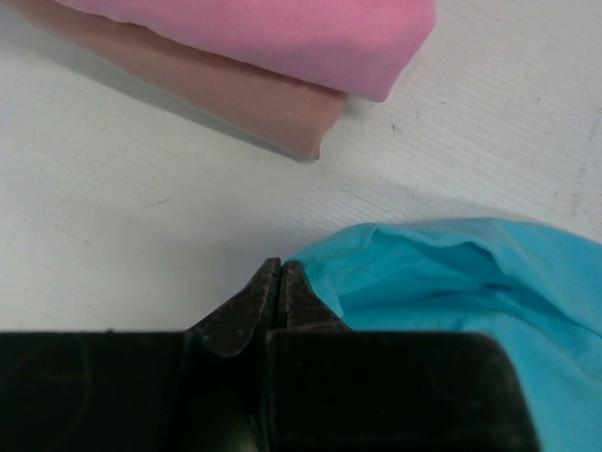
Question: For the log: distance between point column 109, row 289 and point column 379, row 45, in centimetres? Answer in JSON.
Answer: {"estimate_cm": 17.9}

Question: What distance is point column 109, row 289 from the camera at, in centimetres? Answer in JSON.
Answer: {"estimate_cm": 20.6}

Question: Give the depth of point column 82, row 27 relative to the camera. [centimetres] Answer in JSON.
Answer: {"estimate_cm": 16.0}

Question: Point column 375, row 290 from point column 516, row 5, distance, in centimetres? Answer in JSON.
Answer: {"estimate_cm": 18.2}

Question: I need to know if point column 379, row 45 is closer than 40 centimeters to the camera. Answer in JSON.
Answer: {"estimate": true}

